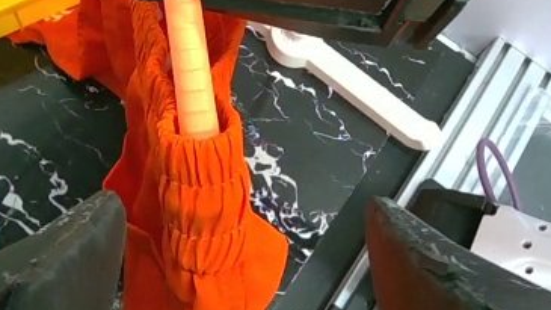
For alignment with the shorts near (201, 275), the direction of travel is left.
The shorts near (201, 275) appears at a camera distance of 0.18 meters.
